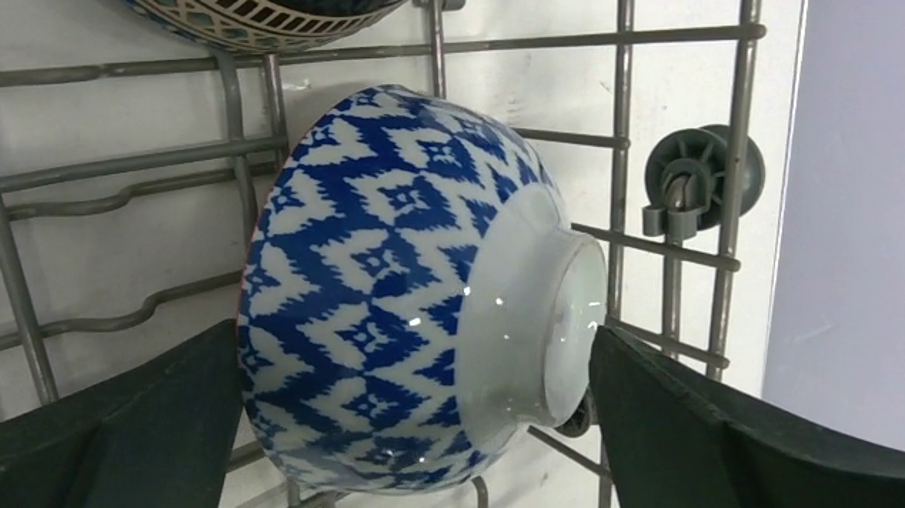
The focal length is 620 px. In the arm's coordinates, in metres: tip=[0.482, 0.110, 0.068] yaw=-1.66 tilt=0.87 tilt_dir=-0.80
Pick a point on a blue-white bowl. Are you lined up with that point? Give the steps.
Blue-white bowl: at (403, 301)
Spot straight below the gripper: (418, 331)
Offset right in the picture ≈ -0.019 m
Offset up in the picture ≈ 0.016 m
Picture right, in the arm's axes = (cos(yaw), sin(yaw)) = (cos(-1.66), sin(-1.66)) = (-0.089, -0.996)
Picture up, in the arm's axes = (-sin(yaw), cos(yaw)) = (0.996, -0.089)
Move = offset right × picture right + offset up × picture up = -0.019 × (-0.089, -0.996) + 0.016 × (0.996, -0.089) = (0.018, 0.018) m
New position = tip + move = (0.482, 0.110) + (0.018, 0.018) = (0.500, 0.128) m
Distance to move = √(0.018² + 0.018²) = 0.025 m
Lined up (within 0.02 m)? 0.025 ≥ 0.02, so no
